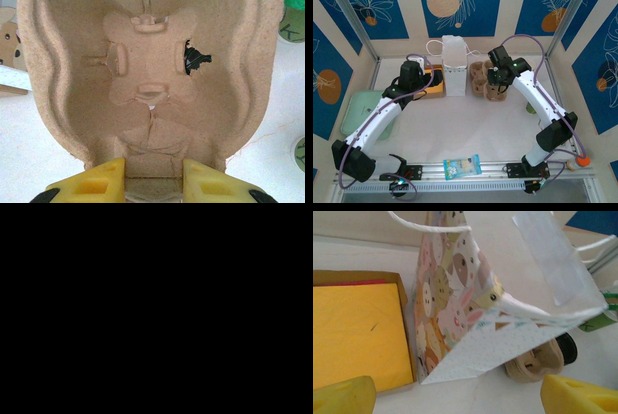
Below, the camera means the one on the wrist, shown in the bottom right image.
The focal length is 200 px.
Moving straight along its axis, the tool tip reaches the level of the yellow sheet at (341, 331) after 0.211 m.
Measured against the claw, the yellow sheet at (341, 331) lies left.
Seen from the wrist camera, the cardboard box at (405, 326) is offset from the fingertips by 0.093 m left.
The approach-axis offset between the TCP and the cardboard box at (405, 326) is 0.252 m.
